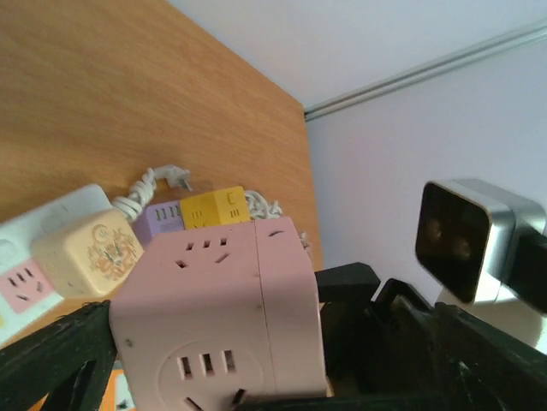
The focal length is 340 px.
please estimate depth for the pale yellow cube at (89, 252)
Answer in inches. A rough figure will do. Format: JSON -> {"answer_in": 10}
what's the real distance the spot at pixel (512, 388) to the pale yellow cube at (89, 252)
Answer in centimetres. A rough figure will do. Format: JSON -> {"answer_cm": 26}
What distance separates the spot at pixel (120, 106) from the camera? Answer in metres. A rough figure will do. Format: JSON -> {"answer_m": 0.40}
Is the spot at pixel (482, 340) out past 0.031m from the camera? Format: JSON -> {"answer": true}
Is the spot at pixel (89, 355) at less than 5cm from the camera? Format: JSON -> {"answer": false}
